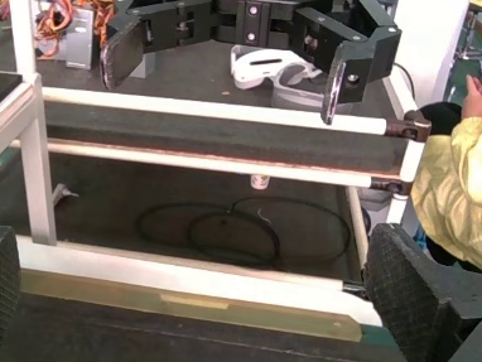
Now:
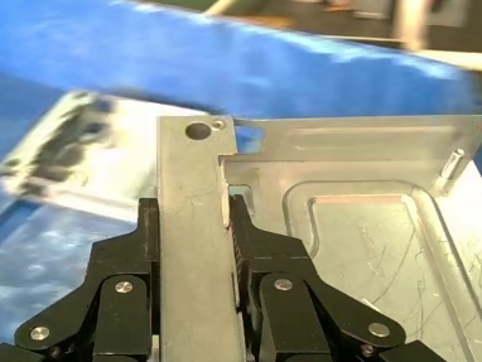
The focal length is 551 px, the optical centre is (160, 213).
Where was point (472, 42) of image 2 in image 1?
[149, 89]
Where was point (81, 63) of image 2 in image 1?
out of view
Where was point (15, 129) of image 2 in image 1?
out of view
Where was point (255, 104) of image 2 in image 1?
out of view
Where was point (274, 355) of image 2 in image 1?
on the gripper
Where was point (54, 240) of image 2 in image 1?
out of view
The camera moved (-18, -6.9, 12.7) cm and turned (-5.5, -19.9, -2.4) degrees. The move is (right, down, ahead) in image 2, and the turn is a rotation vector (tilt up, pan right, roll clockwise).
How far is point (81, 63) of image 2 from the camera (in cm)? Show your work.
Match in image 1: out of view, so can't triangulate
Depth: about 48.1 cm
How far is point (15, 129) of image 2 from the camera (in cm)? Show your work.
Match in image 1: out of view, so can't triangulate
Depth: about 45.4 cm
